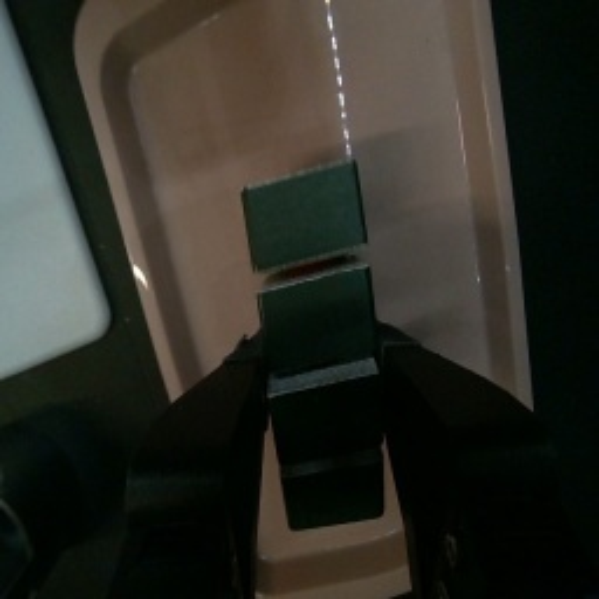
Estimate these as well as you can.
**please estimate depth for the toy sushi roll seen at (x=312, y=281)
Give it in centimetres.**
10.5 centimetres.

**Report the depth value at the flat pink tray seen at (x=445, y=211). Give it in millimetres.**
163 millimetres.

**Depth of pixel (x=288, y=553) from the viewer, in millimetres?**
188 millimetres.

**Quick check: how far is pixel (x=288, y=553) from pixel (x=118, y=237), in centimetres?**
14.3 centimetres.

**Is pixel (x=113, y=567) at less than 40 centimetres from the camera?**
Yes.

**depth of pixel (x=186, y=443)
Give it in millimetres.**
76 millimetres.

